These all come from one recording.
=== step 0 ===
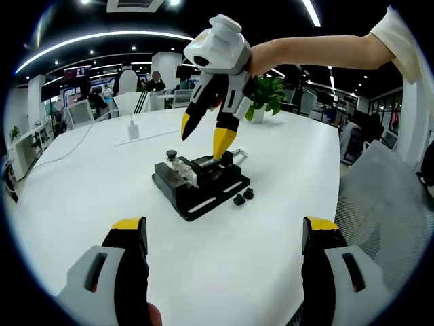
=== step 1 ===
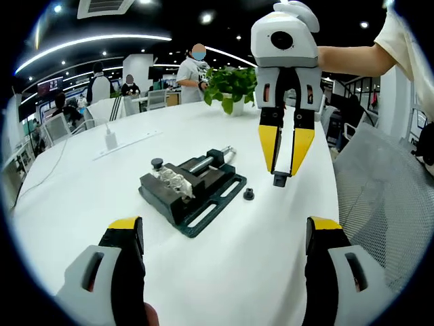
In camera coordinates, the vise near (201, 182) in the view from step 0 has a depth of twenty-two centimetres.
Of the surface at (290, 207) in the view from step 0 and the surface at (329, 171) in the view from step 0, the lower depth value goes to the surface at (290, 207) in the view from step 0.
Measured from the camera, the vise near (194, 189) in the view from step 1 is eighteen centimetres away.
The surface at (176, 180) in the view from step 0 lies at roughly twenty centimetres from the camera.
